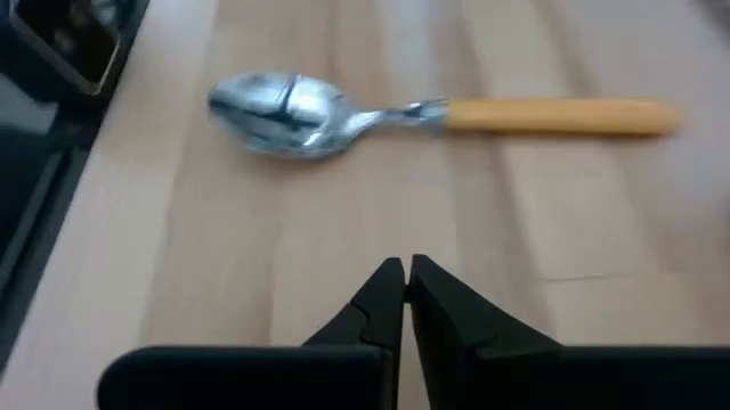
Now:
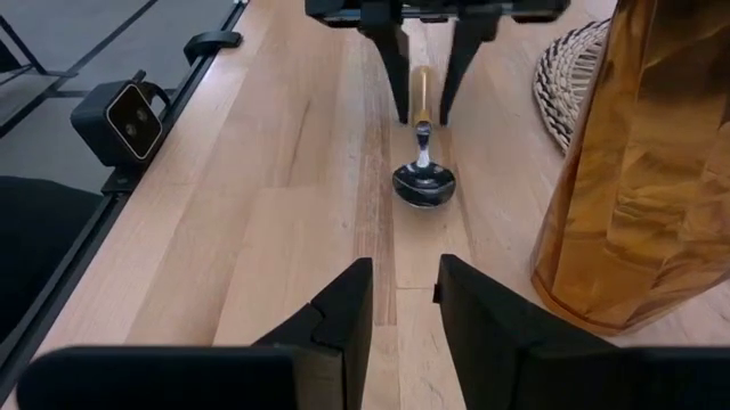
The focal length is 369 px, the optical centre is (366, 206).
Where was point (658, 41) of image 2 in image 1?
out of view
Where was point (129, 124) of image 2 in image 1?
[60, 31]
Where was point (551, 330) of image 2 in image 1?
on the gripper
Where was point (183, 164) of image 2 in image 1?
[162, 94]
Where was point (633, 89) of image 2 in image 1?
out of view
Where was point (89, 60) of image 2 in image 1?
out of view
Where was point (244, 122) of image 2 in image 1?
[243, 21]
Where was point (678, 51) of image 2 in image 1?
out of view
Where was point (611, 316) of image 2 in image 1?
out of view
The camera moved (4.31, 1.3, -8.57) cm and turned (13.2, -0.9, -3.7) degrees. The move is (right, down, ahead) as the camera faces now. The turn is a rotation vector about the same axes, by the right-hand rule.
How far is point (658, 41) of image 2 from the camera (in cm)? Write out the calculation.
Same point in image 1: out of view, so can't triangulate
Estimated depth ~ 10.1 cm
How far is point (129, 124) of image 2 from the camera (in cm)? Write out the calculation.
Same point in image 1: (60, 31)
Lens distortion: small
Corrected for the turn = (60, 31) rotated by (-13.2, 0.9, 3.7) degrees = (102, 111)
Shift in x = 102 - 129 = -27 px
Pixels from centre = 102 - 366 = -264 px
Depth = (focal length * move right - pixels from centre * move ahead) / shift = (369 * 4.31 - (-264) * (-8.57)) / (-27) = (1590.39 - 2262.48) / (-27) = -672.09 / (-27) = 24.9 cm
